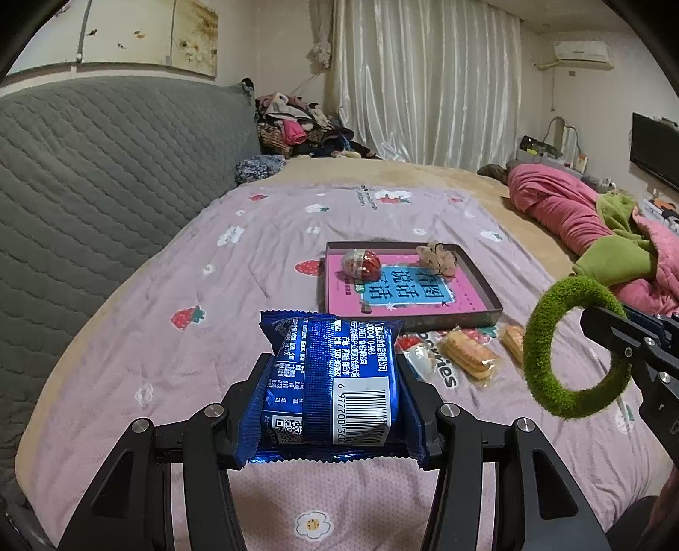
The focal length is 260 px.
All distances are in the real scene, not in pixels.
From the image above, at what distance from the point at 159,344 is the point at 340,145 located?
1.96 meters

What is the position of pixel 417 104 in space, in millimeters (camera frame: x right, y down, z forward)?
(795, -1741, 2189)

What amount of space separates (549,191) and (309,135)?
62.96 inches

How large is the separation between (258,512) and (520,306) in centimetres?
53.6

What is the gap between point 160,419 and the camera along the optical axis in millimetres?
233

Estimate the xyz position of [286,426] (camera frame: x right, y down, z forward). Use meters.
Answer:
(-0.020, 0.056, 0.085)

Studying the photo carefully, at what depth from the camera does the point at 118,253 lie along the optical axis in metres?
0.47

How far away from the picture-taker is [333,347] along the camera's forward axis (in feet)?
0.35

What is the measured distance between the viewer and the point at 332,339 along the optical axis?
11.0 centimetres

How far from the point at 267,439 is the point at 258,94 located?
290.5cm

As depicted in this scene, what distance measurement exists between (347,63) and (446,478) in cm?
287.6

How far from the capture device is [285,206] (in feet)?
2.58

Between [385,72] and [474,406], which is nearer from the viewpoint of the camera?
[474,406]

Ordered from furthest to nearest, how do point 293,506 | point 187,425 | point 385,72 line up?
point 385,72, point 293,506, point 187,425

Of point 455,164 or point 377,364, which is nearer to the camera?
point 377,364

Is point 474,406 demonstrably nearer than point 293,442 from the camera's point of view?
No

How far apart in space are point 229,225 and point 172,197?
0.27 m

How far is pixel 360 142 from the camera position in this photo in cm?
235.5

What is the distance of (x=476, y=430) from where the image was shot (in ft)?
0.21

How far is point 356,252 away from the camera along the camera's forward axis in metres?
0.49

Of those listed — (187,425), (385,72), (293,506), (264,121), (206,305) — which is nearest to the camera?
(187,425)

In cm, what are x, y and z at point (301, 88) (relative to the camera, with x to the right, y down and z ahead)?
(-36.8, -189.9, 216.5)

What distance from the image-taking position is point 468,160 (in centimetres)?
255.5
